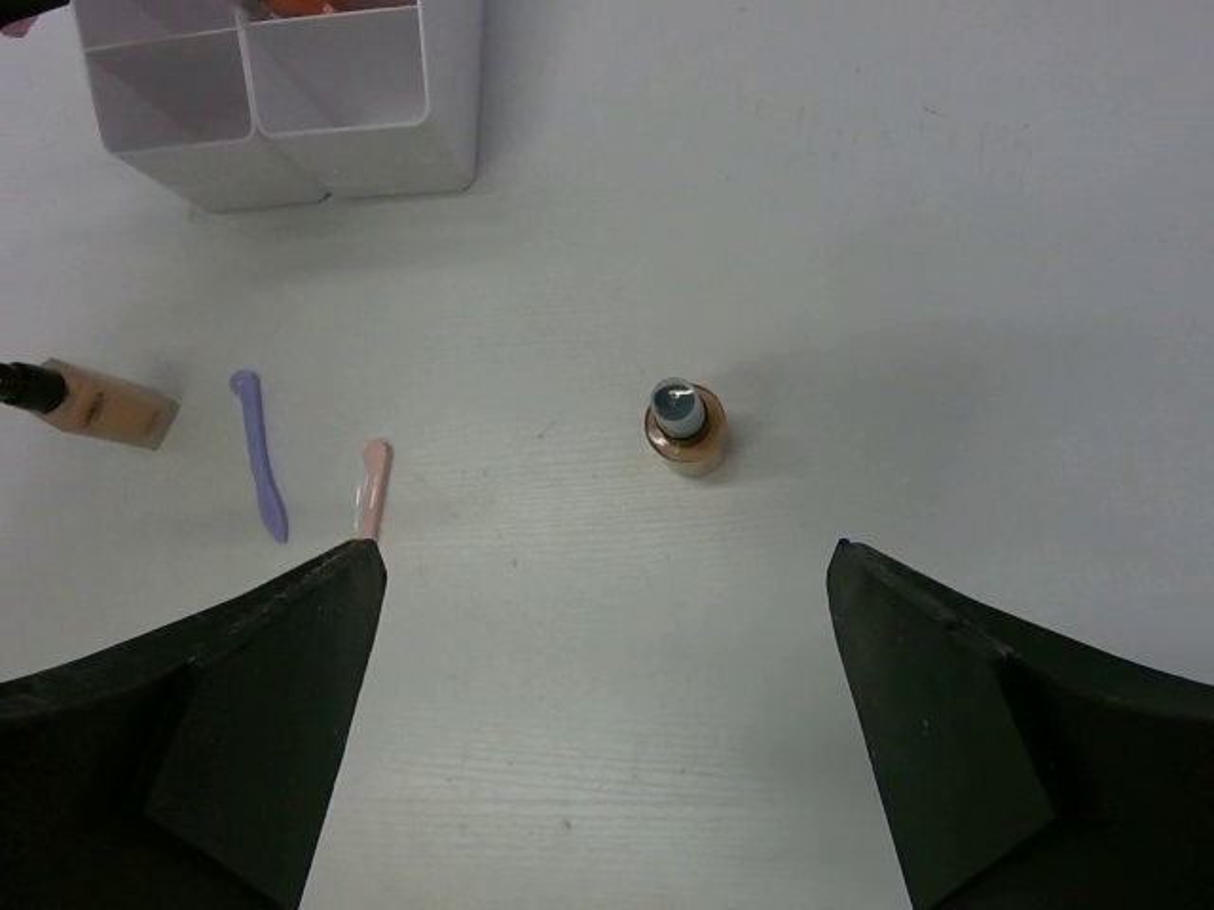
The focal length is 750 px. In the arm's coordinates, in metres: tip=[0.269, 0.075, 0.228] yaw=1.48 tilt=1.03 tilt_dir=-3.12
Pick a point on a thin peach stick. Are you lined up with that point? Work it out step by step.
Thin peach stick: pixel (374, 486)
Going straight down, the gripper lands at: (695, 569)
Offset right in the image ~ -0.175 m
Offset up in the image ~ 0.047 m
Image right, in the arm's axes = (cos(yaw), sin(yaw)) = (cos(1.48), sin(1.48)) = (0.091, 0.996)
Image up, in the arm's axes = (-sin(yaw), cos(yaw)) = (-0.996, 0.091)
Move = offset right * image right + offset up * image up = -0.175 * (0.091, 0.996) + 0.047 * (-0.996, 0.091) = (-0.063, -0.170) m
Goal = tip + move = (0.269, 0.075) + (-0.063, -0.170) = (0.206, -0.095) m
Length of the move = sqrt((-0.063)**2 + (-0.170)**2) = 0.181 m
Lined up (within 0.02 m)? 0.181 >= 0.02, so no
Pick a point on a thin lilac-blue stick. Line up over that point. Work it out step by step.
Thin lilac-blue stick: pixel (258, 476)
Going straight down, the gripper lands at: (695, 569)
Offset right in the image ~ -0.247 m
Offset up in the image ~ 0.055 m
Image right, in the arm's axes = (cos(yaw), sin(yaw)) = (cos(1.48), sin(1.48)) = (0.091, 0.996)
Image up, in the arm's axes = (-sin(yaw), cos(yaw)) = (-0.996, 0.091)
Move = offset right * image right + offset up * image up = -0.247 * (0.091, 0.996) + 0.055 * (-0.996, 0.091) = (-0.077, -0.241) m
Goal = tip + move = (0.269, 0.075) + (-0.077, -0.241) = (0.192, -0.166) m
Length of the move = sqrt((-0.077)**2 + (-0.241)**2) = 0.253 m
Lined up already (within 0.02 m)? 0.253 >= 0.02, so no
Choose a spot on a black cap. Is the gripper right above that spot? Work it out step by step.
Black cap: pixel (29, 387)
Going straight down, the gripper lands at: (695, 569)
Offset right in the image ~ -0.319 m
Offset up in the image ~ 0.090 m
Image right, in the arm's axes = (cos(yaw), sin(yaw)) = (cos(1.48), sin(1.48)) = (0.091, 0.996)
Image up, in the arm's axes = (-sin(yaw), cos(yaw)) = (-0.996, 0.091)
Move = offset right * image right + offset up * image up = -0.319 * (0.091, 0.996) + 0.090 * (-0.996, 0.091) = (-0.119, -0.310) m
Goal = tip + move = (0.269, 0.075) + (-0.119, -0.310) = (0.150, -0.235) m
Length of the move = sqrt((-0.119)**2 + (-0.310)**2) = 0.332 m
Lined up (within 0.02 m)? 0.332 >= 0.02, so no
